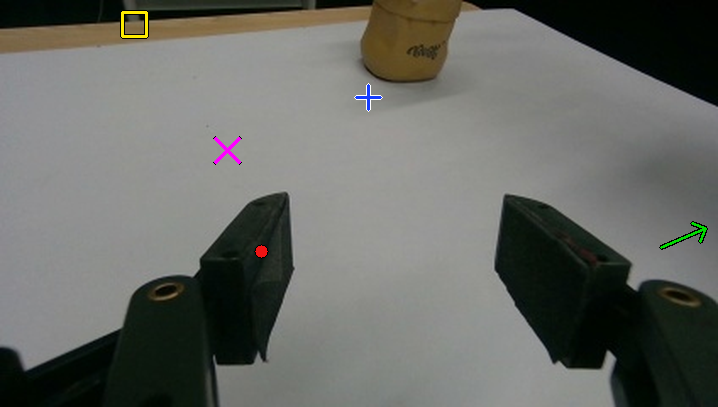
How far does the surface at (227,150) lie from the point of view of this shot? About 25.0 cm.
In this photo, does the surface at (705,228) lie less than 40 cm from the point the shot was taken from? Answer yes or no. Yes.
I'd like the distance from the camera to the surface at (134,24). About 40.0 cm.
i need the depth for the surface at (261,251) About 7.7 cm.
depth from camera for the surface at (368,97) About 33.0 cm.
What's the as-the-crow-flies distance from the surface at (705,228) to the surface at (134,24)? About 56.6 cm.
